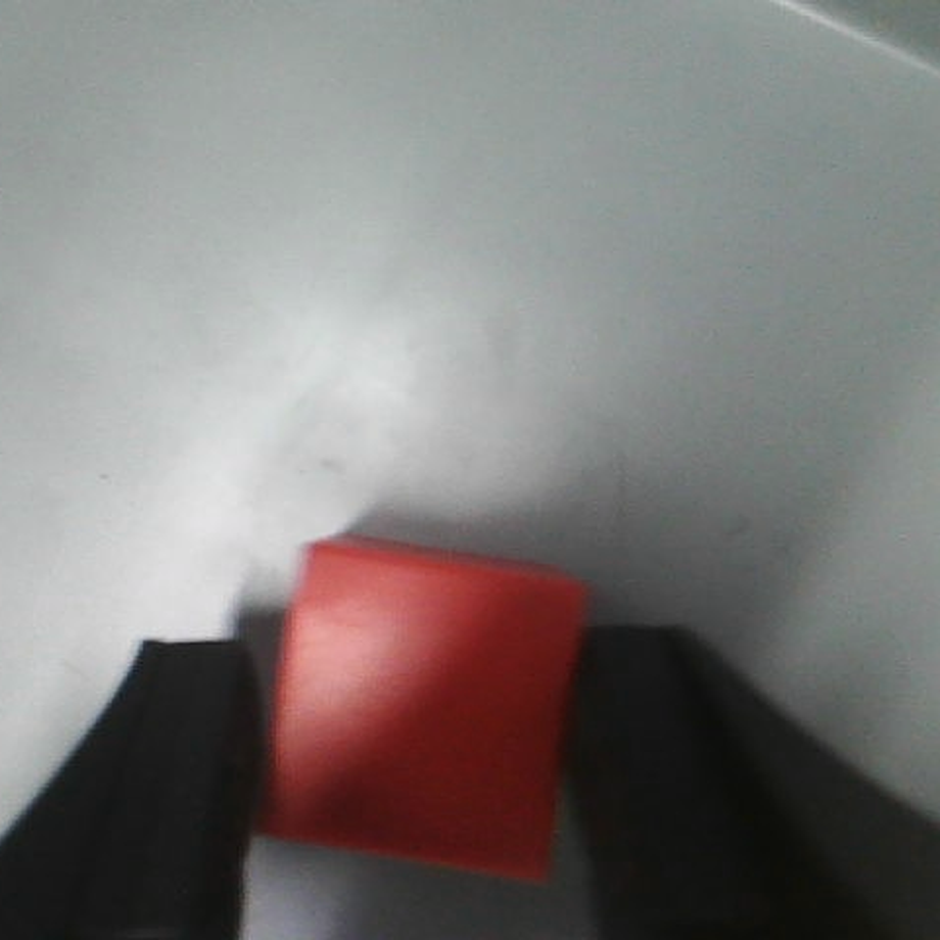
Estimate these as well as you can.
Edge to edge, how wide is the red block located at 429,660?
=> 3.2 centimetres
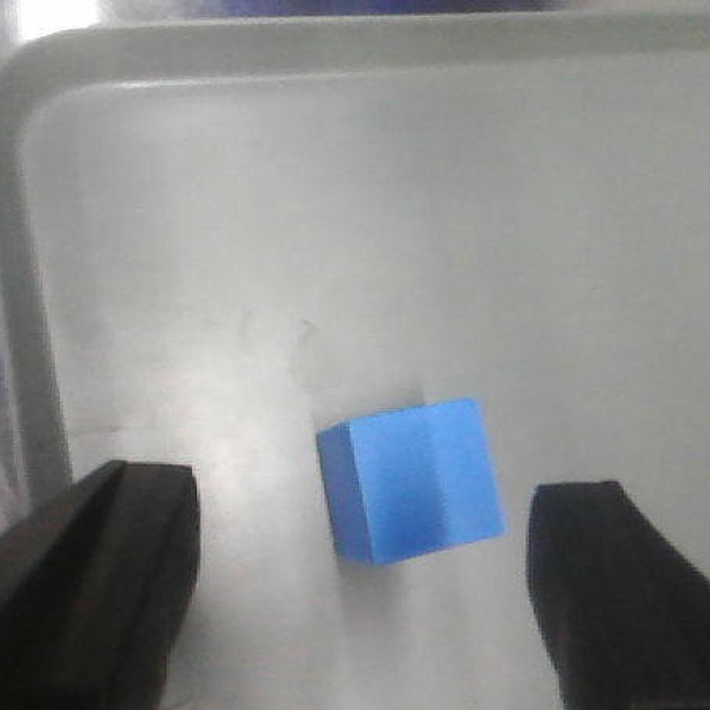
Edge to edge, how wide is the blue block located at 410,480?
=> 4.4 centimetres
